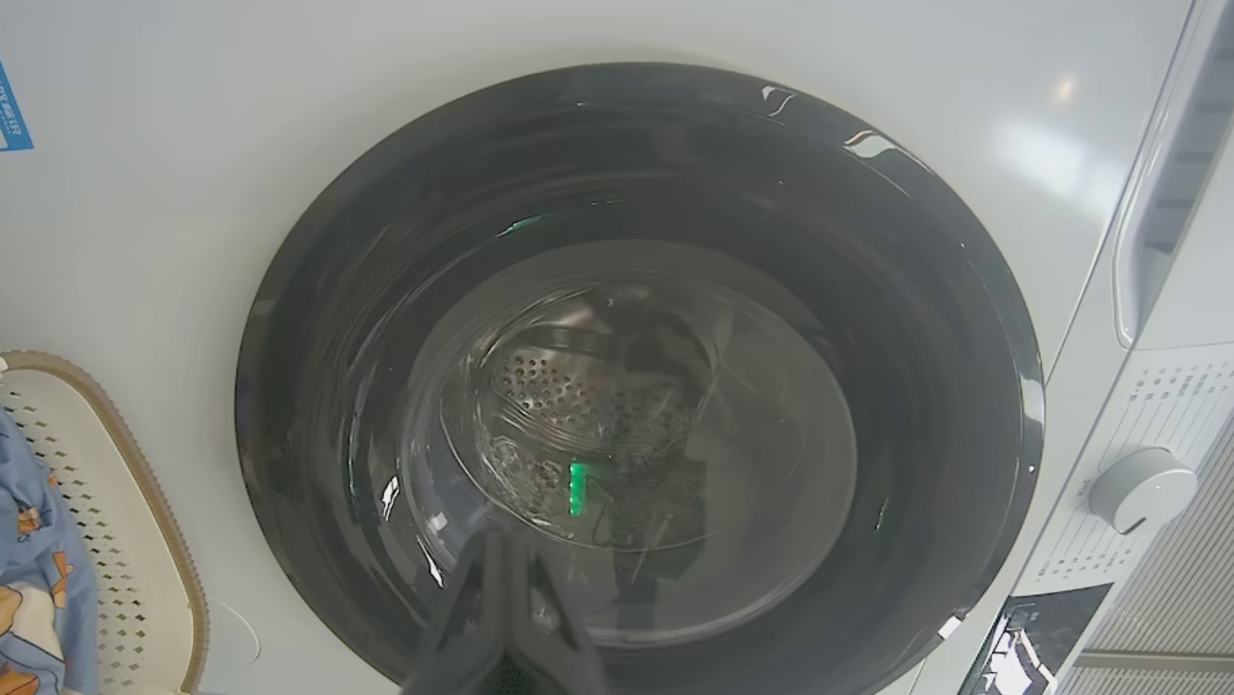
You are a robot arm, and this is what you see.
* **estimated depth of the white knob at (1141, 490):** 37.3 cm
* **the white knob at (1141, 490) real width:** 5.1 cm
